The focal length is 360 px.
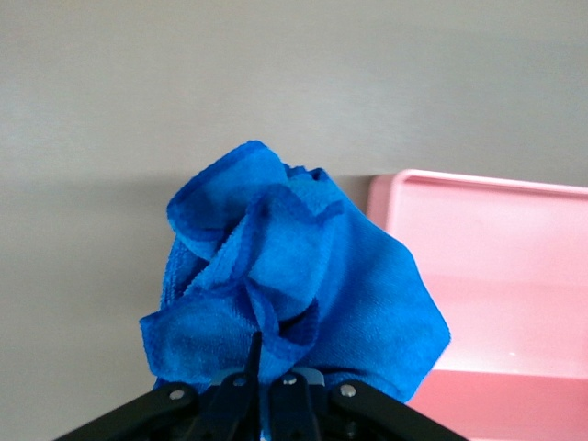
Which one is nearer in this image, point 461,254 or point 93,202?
point 93,202

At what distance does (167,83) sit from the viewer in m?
0.34

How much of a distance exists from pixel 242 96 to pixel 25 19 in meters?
0.21

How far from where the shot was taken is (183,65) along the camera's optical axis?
0.34 metres

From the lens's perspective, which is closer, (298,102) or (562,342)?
(298,102)

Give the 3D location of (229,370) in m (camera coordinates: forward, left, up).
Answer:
(0.133, 0.025, -0.056)

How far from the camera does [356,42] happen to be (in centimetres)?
34.4

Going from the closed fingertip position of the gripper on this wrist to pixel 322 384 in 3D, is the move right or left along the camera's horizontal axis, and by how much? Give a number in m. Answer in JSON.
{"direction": "right", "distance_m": 0.020}

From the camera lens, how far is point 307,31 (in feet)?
1.12

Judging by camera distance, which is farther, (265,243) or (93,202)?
(93,202)

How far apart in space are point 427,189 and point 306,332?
0.938 ft

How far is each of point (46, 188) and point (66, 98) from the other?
0.09 metres

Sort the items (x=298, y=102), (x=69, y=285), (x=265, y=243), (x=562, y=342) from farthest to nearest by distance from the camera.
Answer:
(x=562, y=342)
(x=69, y=285)
(x=298, y=102)
(x=265, y=243)

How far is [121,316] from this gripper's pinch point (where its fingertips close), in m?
0.29

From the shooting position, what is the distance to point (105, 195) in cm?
36.2

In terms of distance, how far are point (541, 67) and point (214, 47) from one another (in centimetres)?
32.7

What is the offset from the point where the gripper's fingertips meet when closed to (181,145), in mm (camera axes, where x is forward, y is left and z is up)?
(192, 104, 136)

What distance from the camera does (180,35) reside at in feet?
1.10

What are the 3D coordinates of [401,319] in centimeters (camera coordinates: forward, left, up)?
(14.0, -4.1, -3.8)

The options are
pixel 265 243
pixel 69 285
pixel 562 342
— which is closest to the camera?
pixel 265 243

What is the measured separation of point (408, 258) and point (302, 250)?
0.05 metres

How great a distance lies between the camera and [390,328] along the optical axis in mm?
138

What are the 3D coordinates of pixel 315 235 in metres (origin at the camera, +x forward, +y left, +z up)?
(0.136, -0.007, -0.005)

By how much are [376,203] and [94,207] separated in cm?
28.5

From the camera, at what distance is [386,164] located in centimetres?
36.8

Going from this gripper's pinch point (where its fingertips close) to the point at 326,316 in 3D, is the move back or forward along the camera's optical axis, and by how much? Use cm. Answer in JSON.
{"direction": "back", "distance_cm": 2.5}

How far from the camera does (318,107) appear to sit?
35.5 cm
